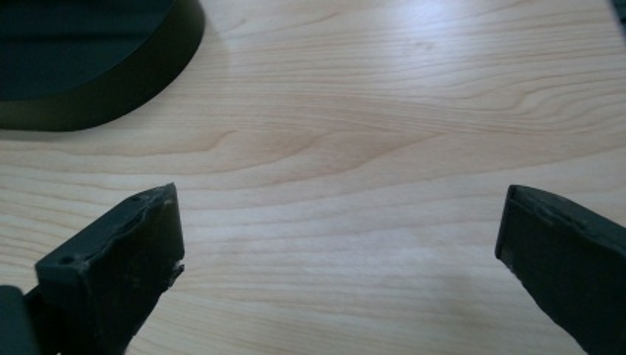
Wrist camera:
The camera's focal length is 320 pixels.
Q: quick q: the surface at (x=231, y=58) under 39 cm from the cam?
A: Yes.
